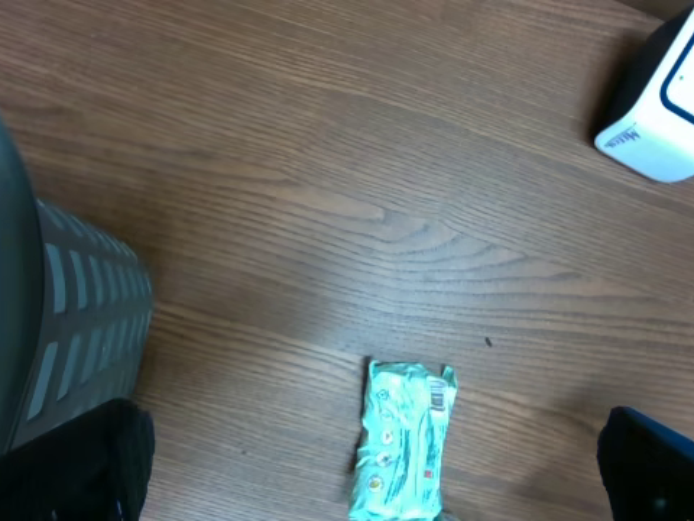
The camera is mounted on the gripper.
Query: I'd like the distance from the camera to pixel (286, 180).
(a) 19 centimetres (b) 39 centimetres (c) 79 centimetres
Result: b
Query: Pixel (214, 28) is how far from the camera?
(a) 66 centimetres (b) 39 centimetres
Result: b
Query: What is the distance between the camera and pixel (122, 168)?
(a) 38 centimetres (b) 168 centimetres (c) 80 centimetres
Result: a
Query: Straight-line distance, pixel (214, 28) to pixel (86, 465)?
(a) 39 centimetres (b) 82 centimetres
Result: a
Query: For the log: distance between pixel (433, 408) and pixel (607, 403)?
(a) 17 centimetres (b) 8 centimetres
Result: a
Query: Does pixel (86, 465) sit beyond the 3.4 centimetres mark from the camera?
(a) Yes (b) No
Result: a
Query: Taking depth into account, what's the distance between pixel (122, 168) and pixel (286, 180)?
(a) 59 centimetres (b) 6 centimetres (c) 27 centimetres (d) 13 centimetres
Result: d
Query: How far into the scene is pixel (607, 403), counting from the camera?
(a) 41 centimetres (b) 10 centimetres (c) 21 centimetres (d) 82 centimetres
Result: a
